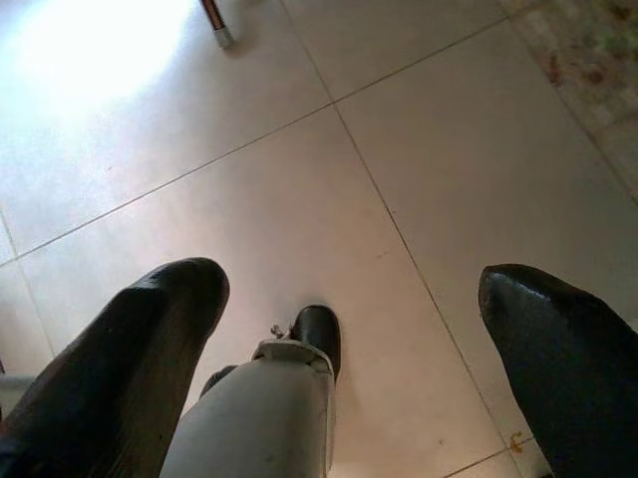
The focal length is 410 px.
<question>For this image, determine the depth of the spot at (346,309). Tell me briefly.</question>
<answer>Approximately 24 inches.</answer>
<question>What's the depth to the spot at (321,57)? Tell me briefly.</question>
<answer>Maybe 26 inches.</answer>
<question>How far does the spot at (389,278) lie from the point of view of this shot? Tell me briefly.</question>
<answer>24 inches.</answer>
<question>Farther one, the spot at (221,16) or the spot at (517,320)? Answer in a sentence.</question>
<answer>The spot at (221,16) lies farther out.</answer>
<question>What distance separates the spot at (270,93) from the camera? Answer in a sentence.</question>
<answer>It's roughly 26 inches from the lens.</answer>
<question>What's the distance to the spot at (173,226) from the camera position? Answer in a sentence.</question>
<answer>That's 26 inches.</answer>
